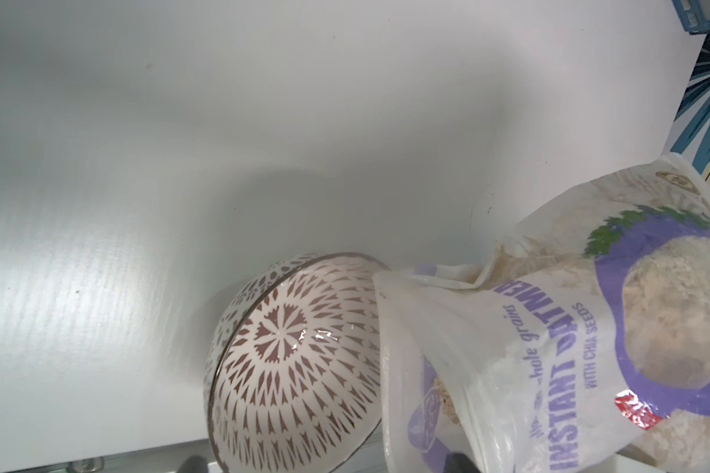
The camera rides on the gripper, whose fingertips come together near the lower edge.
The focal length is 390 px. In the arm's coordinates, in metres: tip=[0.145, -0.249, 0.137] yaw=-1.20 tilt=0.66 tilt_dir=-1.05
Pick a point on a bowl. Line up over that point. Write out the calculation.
Bowl: at (292, 374)
Where the gripper would land: (166, 281)
Gap right in the image ~ 0.056 m
Gap up in the image ~ -0.066 m
Image right, in the arm's axes = (cos(yaw), sin(yaw)) = (cos(-1.20), sin(-1.20)) = (0.362, -0.932)
Image up, in the arm's axes = (-sin(yaw), cos(yaw)) = (0.932, 0.362)
Move = gap right * image right + gap up * image up = 0.056 * (0.362, -0.932) + (-0.066) * (0.932, 0.362) = (-0.041, -0.076) m
New position = tip + move = (0.145, -0.249) + (-0.041, -0.076) = (0.104, -0.325) m
Distance to move = sqrt((-0.041)**2 + (-0.076)**2) = 0.086 m
Lined up before the move (within 0.02 m)? 0.086 >= 0.02, so no
